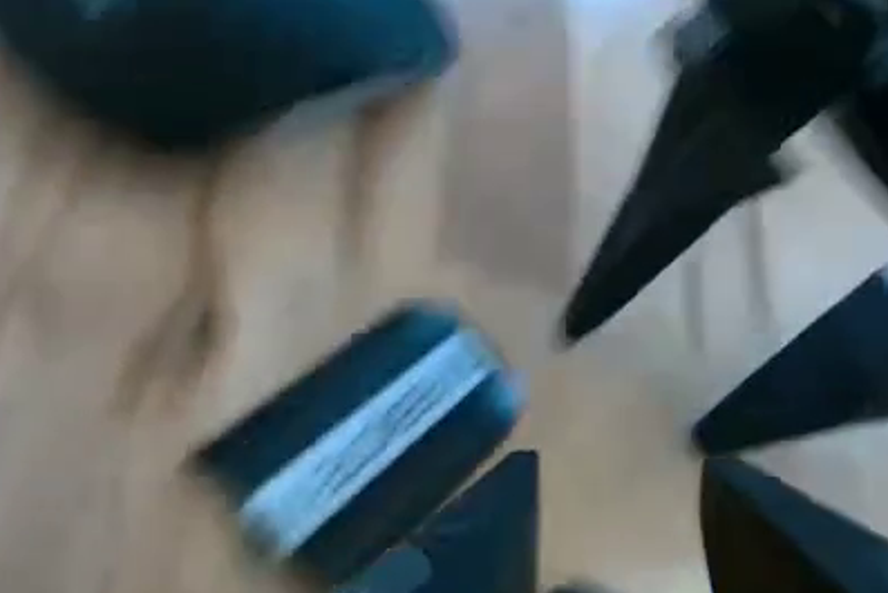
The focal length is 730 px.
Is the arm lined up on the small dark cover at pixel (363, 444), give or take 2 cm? Nope.
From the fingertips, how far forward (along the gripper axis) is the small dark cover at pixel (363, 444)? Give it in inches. It's 1.4 in.
